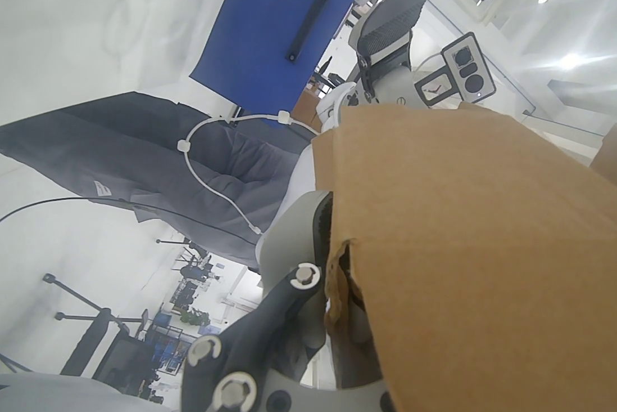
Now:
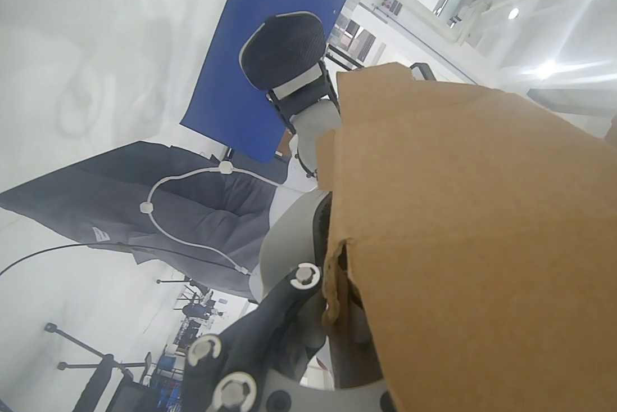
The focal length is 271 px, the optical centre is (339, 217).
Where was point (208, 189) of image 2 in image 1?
[214, 152]
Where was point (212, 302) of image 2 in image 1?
[209, 266]
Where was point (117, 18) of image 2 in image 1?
out of view
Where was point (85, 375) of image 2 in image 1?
[81, 327]
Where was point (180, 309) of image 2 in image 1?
[178, 270]
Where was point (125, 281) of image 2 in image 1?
[125, 238]
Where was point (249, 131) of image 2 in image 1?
[262, 92]
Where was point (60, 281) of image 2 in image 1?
[59, 233]
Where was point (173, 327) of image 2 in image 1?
[170, 286]
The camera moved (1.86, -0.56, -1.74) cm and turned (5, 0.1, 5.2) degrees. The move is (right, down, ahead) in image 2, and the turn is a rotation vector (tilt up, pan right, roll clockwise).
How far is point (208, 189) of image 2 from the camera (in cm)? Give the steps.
Same point in image 1: (214, 152)
Lens distortion: small
Without the rotation = (214, 152) rotated by (-5, -0.1, -5.2) degrees = (211, 188)
Disparity in x = 211 - 208 = 3 px, too small to triangulate
Depth ≈ 83.8 cm
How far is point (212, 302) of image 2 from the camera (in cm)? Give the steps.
Same point in image 1: (209, 266)
Lens distortion: small
Without the rotation = (209, 266) rotated by (-5, -0.1, -5.2) degrees = (212, 303)
Disparity in y = 303 - 302 = 1 px, too small to triangulate
Depth ≈ 507.1 cm
